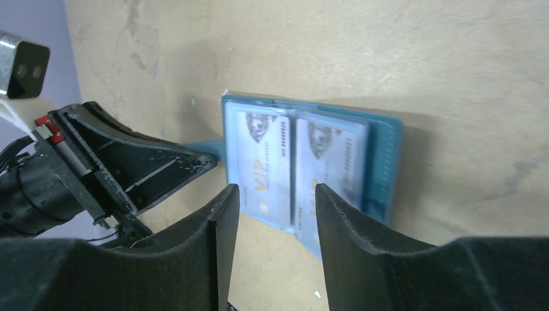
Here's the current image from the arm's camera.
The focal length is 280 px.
[request] For this image, is the surface at (366, 189) less than 10 cm away from the camera?
[reply] no
[request] For this image, is the surface at (494, 140) less than 28 cm away from the camera?
[reply] yes
[request] For this image, is the surface at (320, 98) less than 45 cm away from the camera?
[reply] yes
[request] For this image, is the surface at (406, 19) less than 30 cm away from the camera?
[reply] yes
[request] For this image, is the surface at (155, 32) less than 60 cm away from the camera?
[reply] yes
[request] For this image, is the surface at (423, 150) less than 20 cm away from the camera?
[reply] yes
